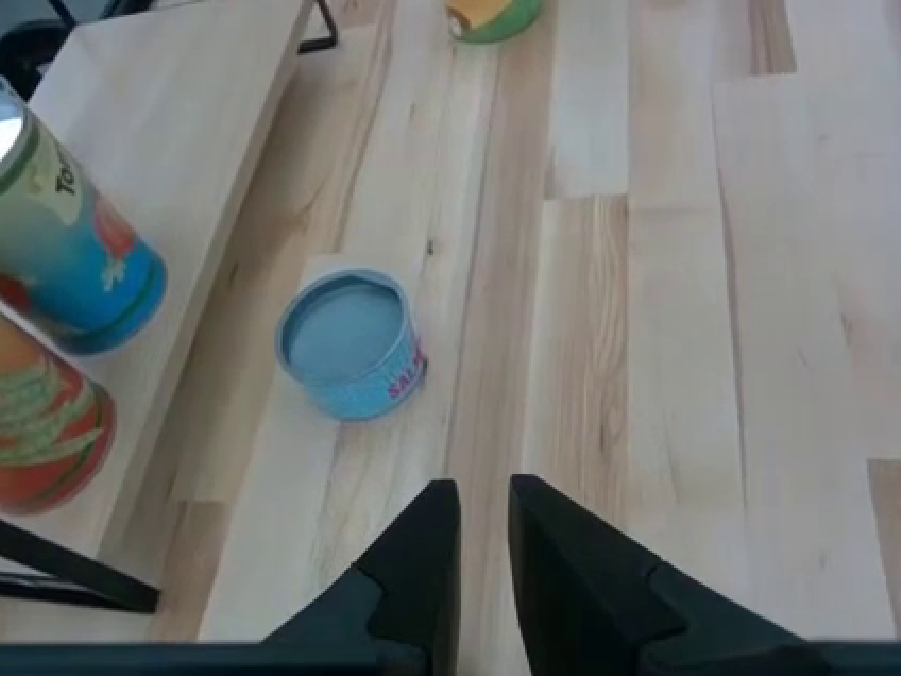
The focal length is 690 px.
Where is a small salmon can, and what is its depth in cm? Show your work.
Location: (351, 356)
Opposite edges: (326, 278), (371, 417)
Size in the image = √((371 - 326)² + (417 - 278)²) = 146 px
Physical size ≈ 7.2 cm
Distance = focal length · physical size / size in the image = 690 · 7.2 / 146 = 34.0 cm
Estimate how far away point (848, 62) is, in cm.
36.7
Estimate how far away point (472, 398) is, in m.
0.322
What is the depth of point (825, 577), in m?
0.247
